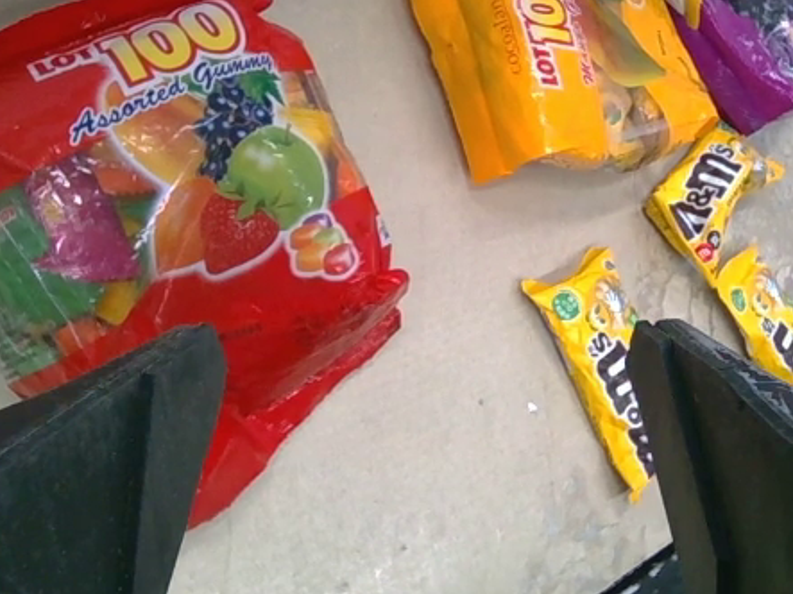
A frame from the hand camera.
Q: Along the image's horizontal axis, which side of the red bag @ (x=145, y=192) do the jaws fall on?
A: Right.
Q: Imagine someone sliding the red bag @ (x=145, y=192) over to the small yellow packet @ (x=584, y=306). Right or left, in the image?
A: Right.
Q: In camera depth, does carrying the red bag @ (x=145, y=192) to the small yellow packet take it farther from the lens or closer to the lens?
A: Farther.
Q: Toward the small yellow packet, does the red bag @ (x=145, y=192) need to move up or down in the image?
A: Down.
